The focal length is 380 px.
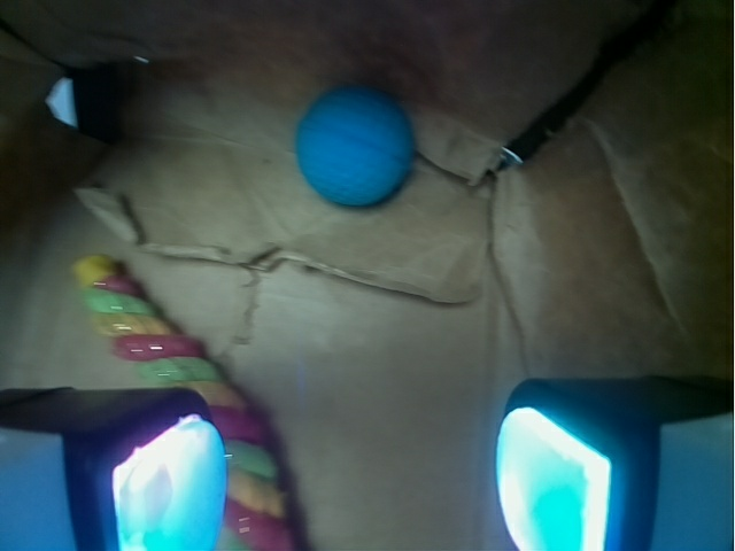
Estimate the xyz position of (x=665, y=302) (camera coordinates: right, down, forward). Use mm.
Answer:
(75, 5, 85)

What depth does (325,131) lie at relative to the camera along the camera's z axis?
12.2 centimetres

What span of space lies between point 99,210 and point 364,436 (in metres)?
0.115

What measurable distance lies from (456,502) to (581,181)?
0.107 meters

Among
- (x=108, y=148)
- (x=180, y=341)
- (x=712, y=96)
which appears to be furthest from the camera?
(x=108, y=148)

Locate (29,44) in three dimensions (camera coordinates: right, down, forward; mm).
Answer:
(-79, -58, 82)

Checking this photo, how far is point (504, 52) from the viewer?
3.75 inches

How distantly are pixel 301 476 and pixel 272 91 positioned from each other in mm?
138

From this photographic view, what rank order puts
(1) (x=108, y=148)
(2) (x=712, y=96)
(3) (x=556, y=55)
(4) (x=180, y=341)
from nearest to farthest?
(2) (x=712, y=96)
(3) (x=556, y=55)
(4) (x=180, y=341)
(1) (x=108, y=148)

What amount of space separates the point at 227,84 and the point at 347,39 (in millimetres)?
51

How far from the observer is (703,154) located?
2.65 inches

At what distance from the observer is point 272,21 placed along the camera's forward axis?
0.115 m

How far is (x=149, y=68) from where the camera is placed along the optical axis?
0.129 m

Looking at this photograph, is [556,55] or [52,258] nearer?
[556,55]

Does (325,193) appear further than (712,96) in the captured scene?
Yes

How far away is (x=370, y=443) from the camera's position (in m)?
0.124

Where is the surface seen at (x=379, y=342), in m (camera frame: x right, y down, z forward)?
(0.010, 0.022, 0.133)

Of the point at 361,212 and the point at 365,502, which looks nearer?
the point at 365,502

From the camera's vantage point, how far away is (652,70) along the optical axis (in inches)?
2.77

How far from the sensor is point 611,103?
84 mm

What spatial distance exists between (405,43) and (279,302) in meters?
0.092

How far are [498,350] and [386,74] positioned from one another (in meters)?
0.104

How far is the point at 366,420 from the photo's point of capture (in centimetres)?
12.6
